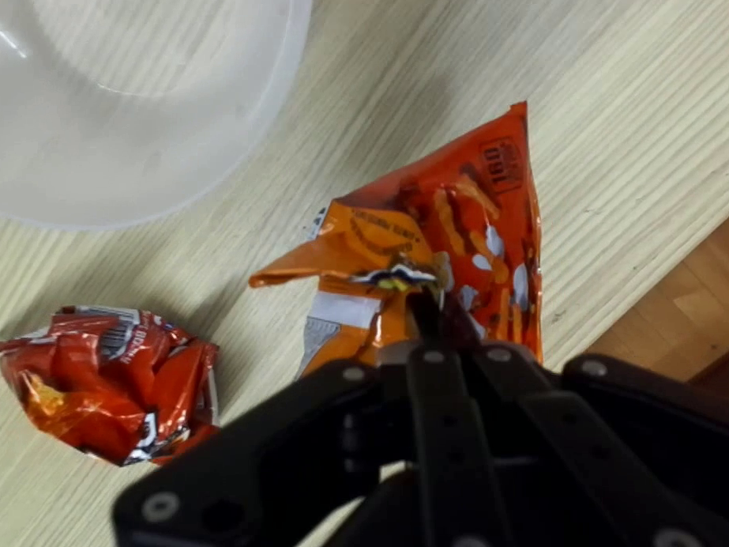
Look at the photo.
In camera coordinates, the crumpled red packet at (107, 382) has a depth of thirty centimetres.
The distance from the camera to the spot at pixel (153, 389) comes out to thirty-one centimetres.
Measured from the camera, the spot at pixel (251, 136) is twenty-three centimetres away.
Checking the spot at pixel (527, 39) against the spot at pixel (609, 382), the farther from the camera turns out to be the spot at pixel (527, 39).
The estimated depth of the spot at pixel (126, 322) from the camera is thirty-one centimetres.
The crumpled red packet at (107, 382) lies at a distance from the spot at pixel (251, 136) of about sixteen centimetres.
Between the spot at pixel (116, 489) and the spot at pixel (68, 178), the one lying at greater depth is the spot at pixel (116, 489).
